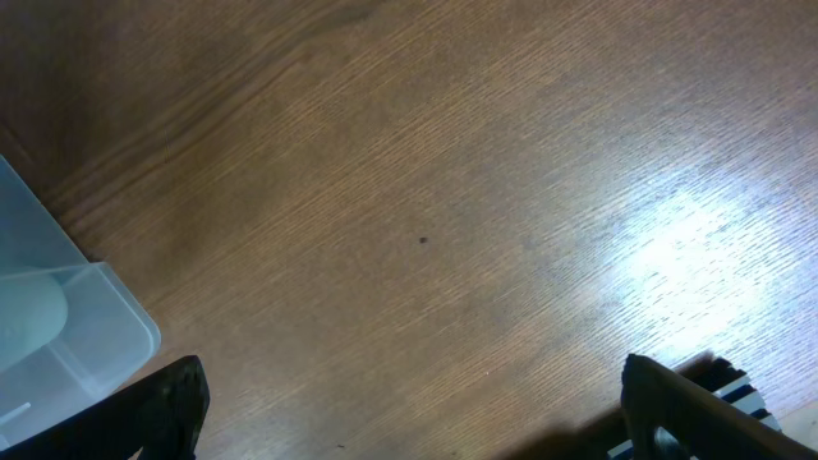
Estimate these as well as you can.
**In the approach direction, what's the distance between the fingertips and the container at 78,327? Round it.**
about 16 cm

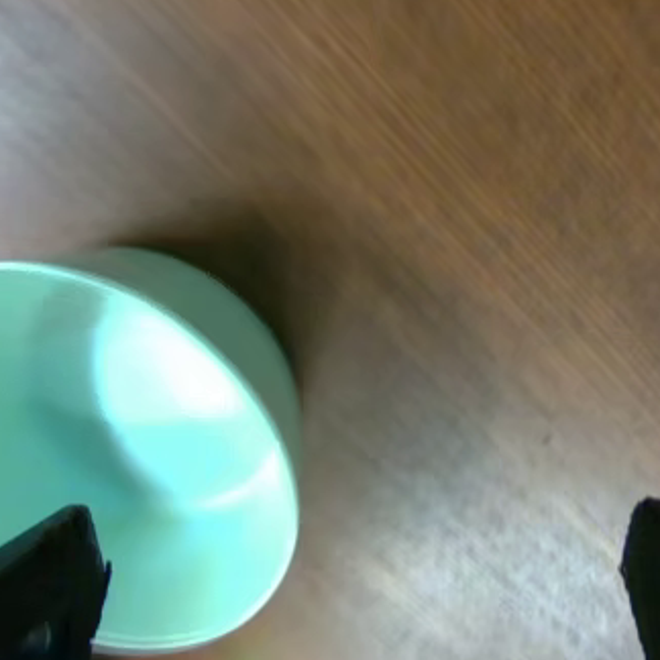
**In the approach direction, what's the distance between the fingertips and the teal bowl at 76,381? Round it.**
about 11 cm

